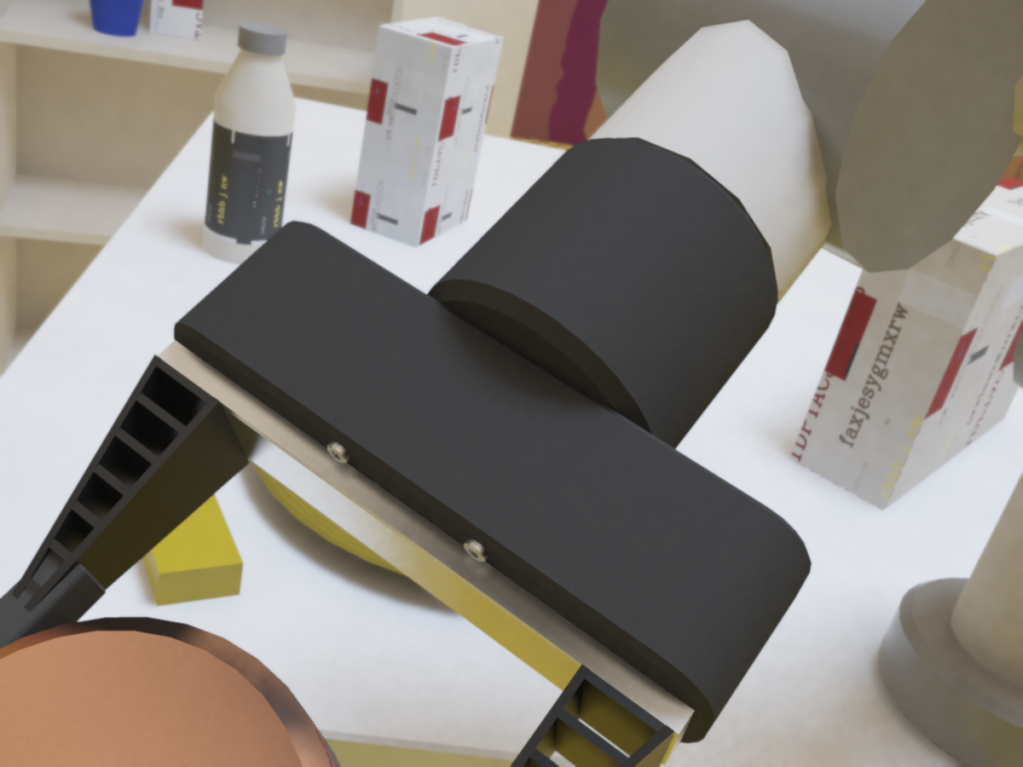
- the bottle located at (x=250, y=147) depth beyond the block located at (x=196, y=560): 26.5 centimeters.
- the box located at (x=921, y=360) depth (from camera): 58.6 centimeters.
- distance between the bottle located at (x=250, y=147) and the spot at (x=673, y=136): 51.9 centimeters.
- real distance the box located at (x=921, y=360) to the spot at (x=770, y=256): 39.0 centimeters.
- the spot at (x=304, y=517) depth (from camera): 47.7 centimeters.
